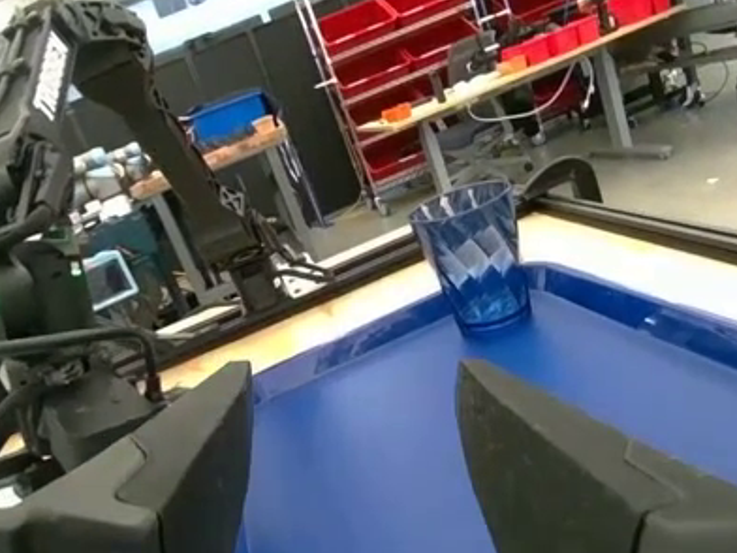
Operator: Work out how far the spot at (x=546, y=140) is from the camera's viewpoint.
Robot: Approximately 4.272 m.
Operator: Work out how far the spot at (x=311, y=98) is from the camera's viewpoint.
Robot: Approximately 3.899 m.
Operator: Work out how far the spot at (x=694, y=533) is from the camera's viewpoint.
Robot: Approximately 0.055 m.
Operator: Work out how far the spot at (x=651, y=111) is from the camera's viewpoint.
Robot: Approximately 4.403 m.
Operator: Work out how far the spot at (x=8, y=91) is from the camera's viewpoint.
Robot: Approximately 0.388 m.
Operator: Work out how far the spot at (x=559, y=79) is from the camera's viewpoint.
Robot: Approximately 3.959 m.
